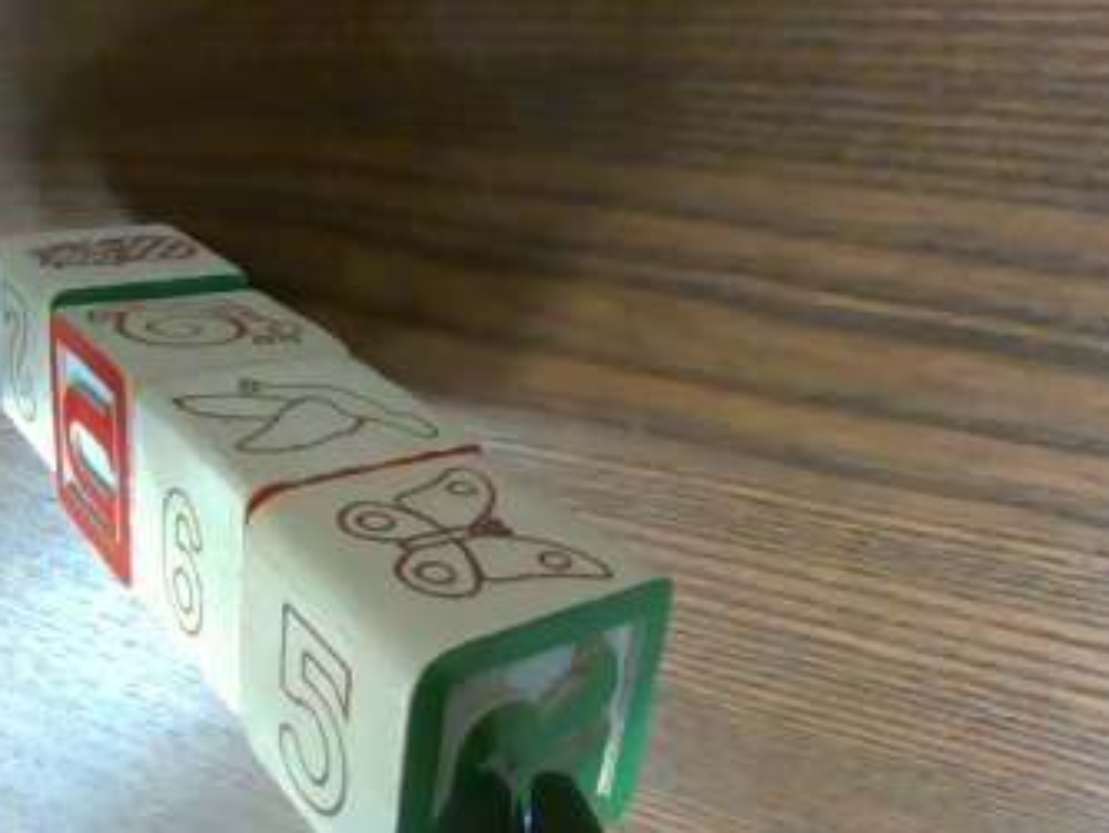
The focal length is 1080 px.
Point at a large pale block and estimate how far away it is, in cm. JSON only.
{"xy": [456, 618], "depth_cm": 9.2}
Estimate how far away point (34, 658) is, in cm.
24.3
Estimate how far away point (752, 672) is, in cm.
15.6
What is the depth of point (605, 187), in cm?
14.5
